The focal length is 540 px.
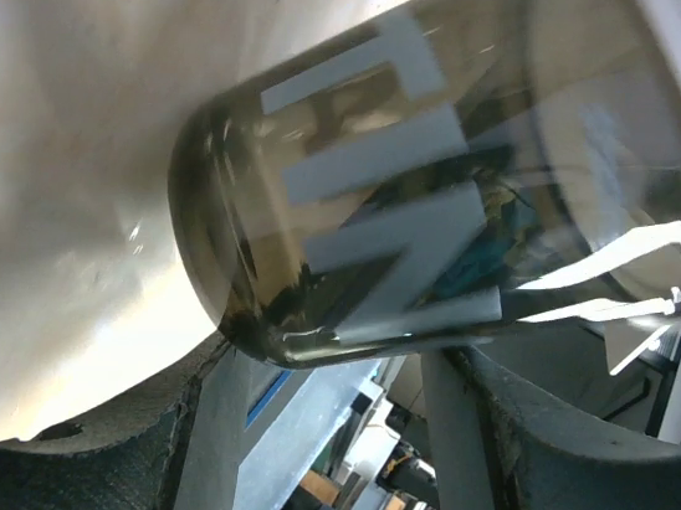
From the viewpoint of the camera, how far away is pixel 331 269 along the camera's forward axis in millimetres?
97

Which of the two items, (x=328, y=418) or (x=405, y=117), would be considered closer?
(x=405, y=117)

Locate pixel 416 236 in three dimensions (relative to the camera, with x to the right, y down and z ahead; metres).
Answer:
(0.013, -0.003, 0.092)

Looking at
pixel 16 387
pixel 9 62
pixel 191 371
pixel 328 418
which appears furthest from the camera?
pixel 328 418

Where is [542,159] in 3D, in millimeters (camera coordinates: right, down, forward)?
(32, -15, 85)

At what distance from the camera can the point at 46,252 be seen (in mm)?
109

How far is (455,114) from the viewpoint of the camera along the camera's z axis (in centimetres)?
8.8

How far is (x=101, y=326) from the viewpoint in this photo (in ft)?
0.462

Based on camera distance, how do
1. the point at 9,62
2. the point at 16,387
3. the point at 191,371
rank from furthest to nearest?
the point at 16,387, the point at 191,371, the point at 9,62

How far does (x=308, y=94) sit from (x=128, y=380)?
0.118 meters

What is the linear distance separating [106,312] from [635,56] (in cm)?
12.8

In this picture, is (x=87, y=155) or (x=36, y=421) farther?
(x=36, y=421)

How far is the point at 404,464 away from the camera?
3.450ft

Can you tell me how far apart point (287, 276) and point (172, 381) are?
0.092ft

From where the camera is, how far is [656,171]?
81mm

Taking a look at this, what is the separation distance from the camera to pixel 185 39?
0.364ft

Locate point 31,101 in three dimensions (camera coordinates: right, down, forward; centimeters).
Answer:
(-5.1, -2.5, 8.8)

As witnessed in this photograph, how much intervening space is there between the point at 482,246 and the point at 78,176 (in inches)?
3.10

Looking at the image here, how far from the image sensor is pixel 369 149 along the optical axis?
9.3 centimetres

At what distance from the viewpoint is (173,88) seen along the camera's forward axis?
0.380 ft

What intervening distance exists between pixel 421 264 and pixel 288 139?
0.109 feet

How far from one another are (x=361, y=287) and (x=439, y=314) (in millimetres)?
15

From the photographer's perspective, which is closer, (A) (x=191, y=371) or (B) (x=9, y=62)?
(B) (x=9, y=62)
